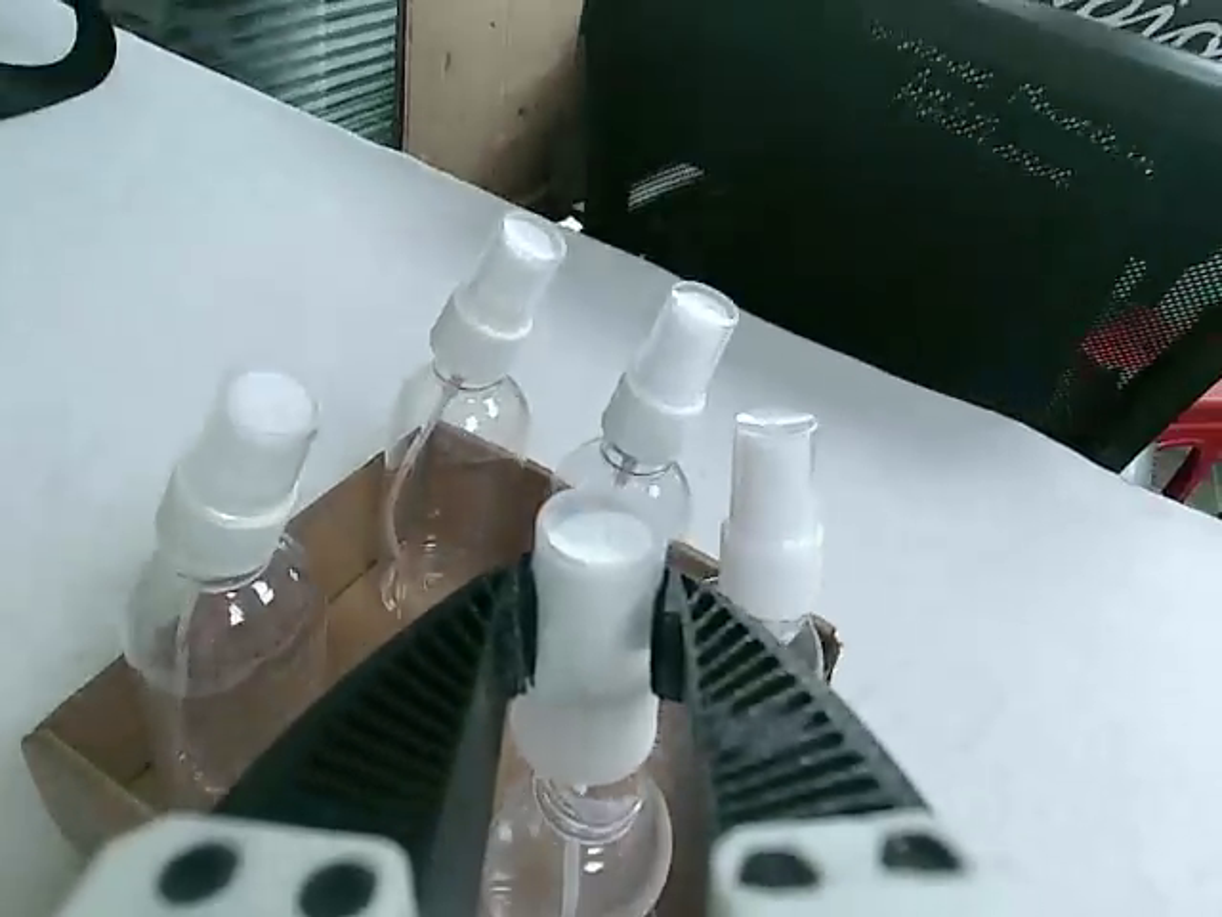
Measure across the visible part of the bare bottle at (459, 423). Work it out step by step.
Real span ≈ 4.0 cm
Edges: (392, 415), (527, 433)
Apparent span = √((527 − 392)² + (433 − 415)²) = 136 px
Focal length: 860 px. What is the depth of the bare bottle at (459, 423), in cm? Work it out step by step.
Depth = focal length × real span / apparent span = 860 × 4.0 / 136 = 25.3 cm
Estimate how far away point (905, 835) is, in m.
0.079
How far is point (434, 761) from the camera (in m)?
0.092
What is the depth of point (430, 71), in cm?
115.1
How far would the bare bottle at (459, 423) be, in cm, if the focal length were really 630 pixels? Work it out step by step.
Depth = focal length × real span / apparent span = 630 × 4.0 / 136 = 18.5 cm
